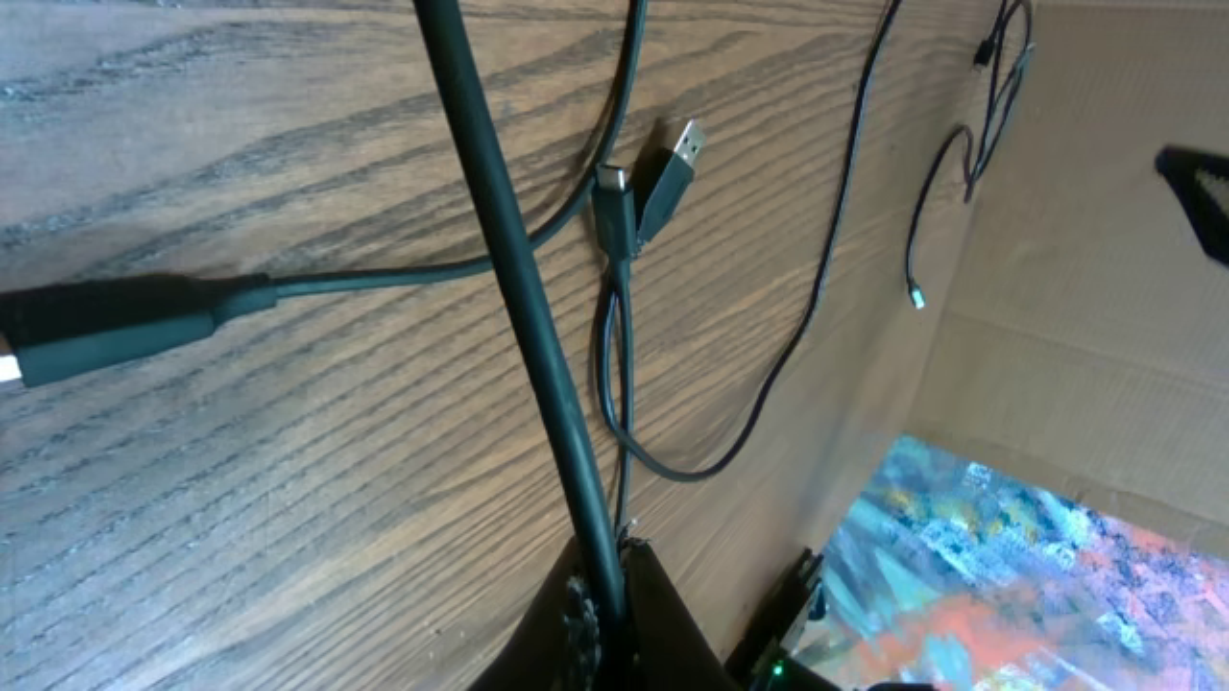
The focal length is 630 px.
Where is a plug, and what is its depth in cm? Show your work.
Position in the image: (79, 327)
Edges: (128, 279), (141, 355)
Span in pixels = sqrt((141 - 128)**2 + (355 - 279)**2) = 77 px
Actual span ~ 1.3 cm
Distance from the camera = focal length * actual span / span in pixels = 630 * 1.3 / 77 = 10.6 cm
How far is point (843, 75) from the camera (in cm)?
31.9
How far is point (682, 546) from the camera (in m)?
0.357
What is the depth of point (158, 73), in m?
0.099
